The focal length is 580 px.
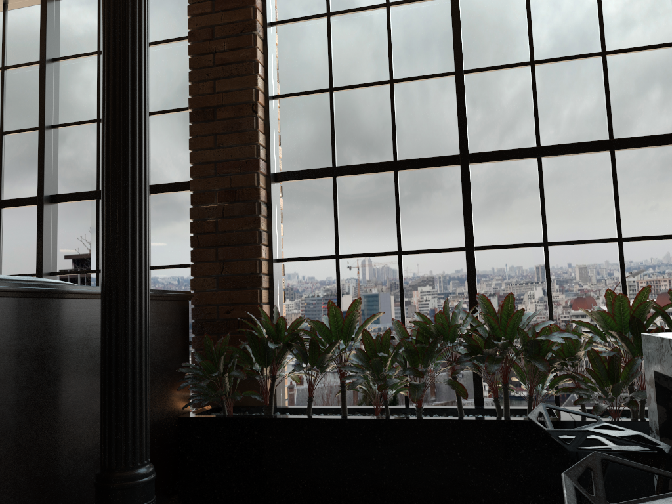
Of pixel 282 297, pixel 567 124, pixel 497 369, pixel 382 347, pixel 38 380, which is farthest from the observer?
pixel 282 297

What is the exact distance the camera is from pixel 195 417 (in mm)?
3130

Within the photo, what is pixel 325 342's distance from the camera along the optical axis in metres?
3.30

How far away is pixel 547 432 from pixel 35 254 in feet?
12.9

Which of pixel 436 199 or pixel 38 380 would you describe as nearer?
pixel 38 380

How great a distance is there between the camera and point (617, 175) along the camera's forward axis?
3.26 m

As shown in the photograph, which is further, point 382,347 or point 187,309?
point 187,309

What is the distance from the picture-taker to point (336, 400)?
3.54 metres

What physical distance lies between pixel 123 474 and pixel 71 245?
2211mm

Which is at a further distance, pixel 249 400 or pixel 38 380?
pixel 249 400

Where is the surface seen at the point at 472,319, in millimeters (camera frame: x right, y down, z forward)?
(712, 350, 3027)

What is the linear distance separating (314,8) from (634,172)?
221cm

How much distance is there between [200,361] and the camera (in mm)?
3183

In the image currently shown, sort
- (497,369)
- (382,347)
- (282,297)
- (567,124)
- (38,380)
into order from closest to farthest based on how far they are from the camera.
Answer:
(38,380)
(497,369)
(382,347)
(567,124)
(282,297)

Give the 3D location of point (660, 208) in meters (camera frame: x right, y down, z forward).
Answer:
(1.78, -0.24, 3.19)

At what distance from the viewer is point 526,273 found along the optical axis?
333cm

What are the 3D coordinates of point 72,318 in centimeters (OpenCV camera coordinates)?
(-116, 29, 255)

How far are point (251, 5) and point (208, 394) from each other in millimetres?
2415

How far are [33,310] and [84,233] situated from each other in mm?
1878

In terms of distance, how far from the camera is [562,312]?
327cm

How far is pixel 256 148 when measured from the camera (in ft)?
11.9

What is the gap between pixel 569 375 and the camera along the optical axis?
9.30 feet

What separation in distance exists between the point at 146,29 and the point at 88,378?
1.62m
